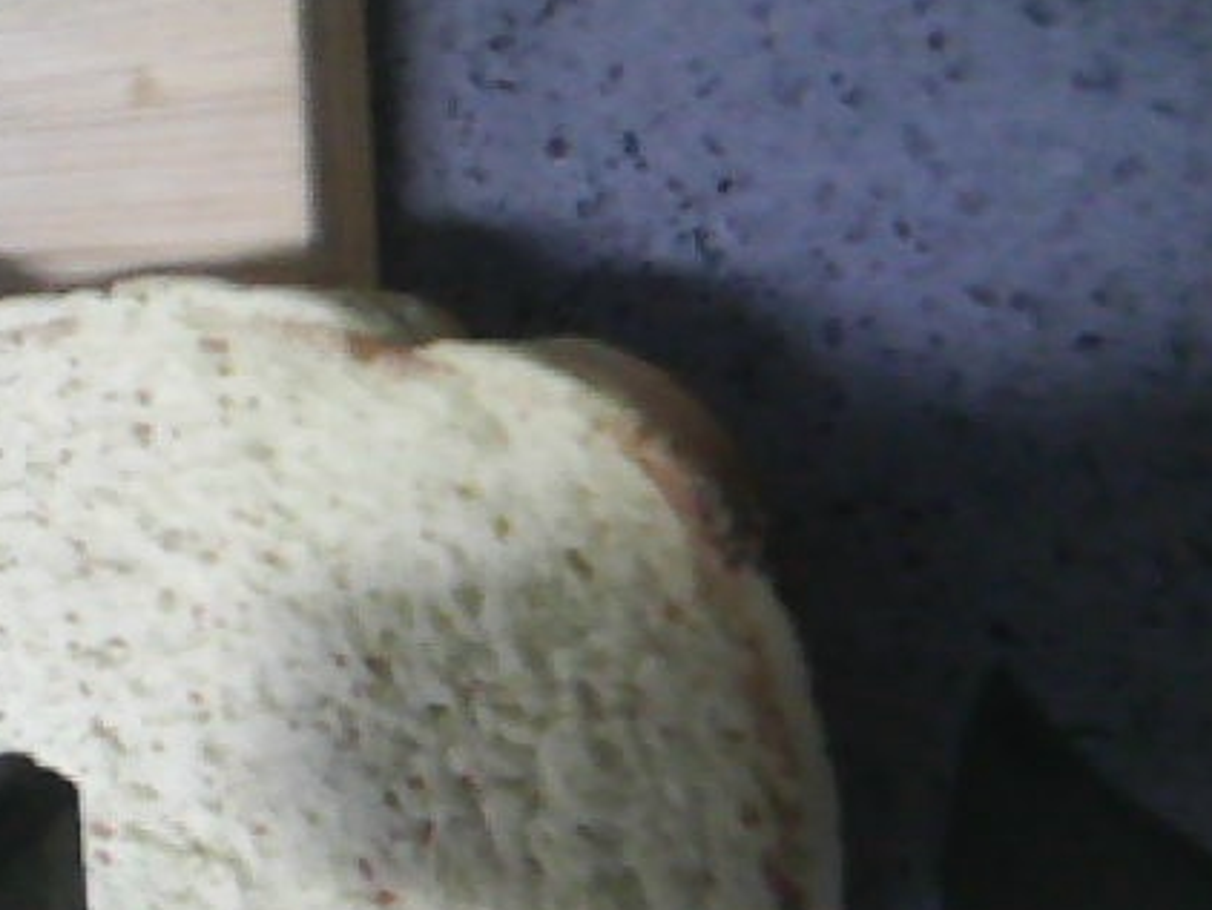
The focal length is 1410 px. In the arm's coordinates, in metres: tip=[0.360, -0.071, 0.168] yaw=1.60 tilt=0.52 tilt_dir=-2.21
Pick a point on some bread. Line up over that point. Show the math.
Bread: at (392, 632)
Going straight down, the gripper lands at: (612, 770)
Offset right in the picture: about -0.024 m
Offset up in the picture: about 0.013 m
Picture right, in the arm's axes = (cos(yaw), sin(yaw)) = (cos(1.60), sin(1.60)) = (-0.029, 1.000)
Picture up, in the arm's axes = (-sin(yaw), cos(yaw)) = (-1.000, -0.029)
Move = offset right * picture right + offset up * picture up = -0.024 * (-0.029, 1.000) + 0.013 * (-1.000, -0.029) = (-0.012, -0.024) m
Target = tip + move = (0.360, -0.071) + (-0.012, -0.024) = (0.348, -0.095) m
Distance to move = sqrt((-0.012)^2 + (-0.024)^2) = 0.027 m
Lined up before moving (within 0.02 m)? 0.027 >= 0.02, so no
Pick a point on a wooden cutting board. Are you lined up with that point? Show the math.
Wooden cutting board: at (56, 33)
Going straight down, the gripper lands at: (612, 770)
Offset right in the picture: about -0.077 m
Offset up in the picture: about 0.083 m
Picture right, in the arm's axes = (cos(yaw), sin(yaw)) = (cos(1.60), sin(1.60)) = (-0.029, 1.000)
Picture up, in the arm's axes = (-sin(yaw), cos(yaw)) = (-1.000, -0.029)
Move = offset right * picture right + offset up * picture up = -0.077 * (-0.029, 1.000) + 0.083 * (-1.000, -0.029) = (-0.081, -0.079) m
Target = tip + move = (0.360, -0.071) + (-0.081, -0.079) = (0.279, -0.150) m
Distance to move = sqrt((-0.081)^2 + (-0.079)^2) = 0.113 m
Lined up (within 0.02 m)? 0.113 >= 0.02, so no
